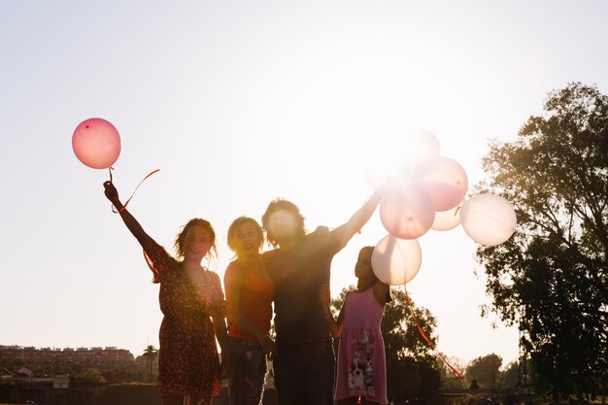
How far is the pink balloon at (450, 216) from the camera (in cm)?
523.0
